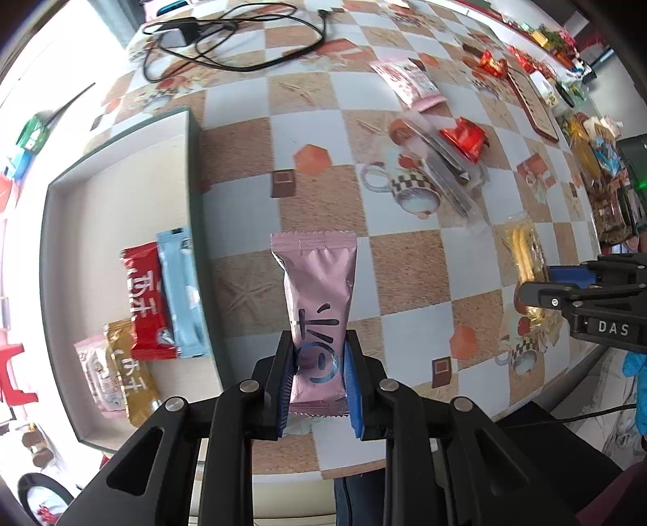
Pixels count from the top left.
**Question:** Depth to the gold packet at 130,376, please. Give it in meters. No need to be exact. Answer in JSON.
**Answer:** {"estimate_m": 0.16}

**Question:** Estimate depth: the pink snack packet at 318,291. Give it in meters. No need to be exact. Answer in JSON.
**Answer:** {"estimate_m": 0.10}

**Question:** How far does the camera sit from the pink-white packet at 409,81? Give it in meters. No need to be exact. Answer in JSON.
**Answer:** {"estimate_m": 0.20}

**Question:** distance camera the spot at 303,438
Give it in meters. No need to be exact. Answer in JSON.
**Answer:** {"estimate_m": 0.18}

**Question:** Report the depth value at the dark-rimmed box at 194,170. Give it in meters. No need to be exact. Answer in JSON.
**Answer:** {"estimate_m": 0.18}

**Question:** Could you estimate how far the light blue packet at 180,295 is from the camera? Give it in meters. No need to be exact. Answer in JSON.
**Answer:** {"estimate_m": 0.17}

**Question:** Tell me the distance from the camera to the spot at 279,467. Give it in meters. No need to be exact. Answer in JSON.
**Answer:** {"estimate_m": 0.18}

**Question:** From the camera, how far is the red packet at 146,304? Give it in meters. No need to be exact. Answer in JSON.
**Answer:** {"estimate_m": 0.16}

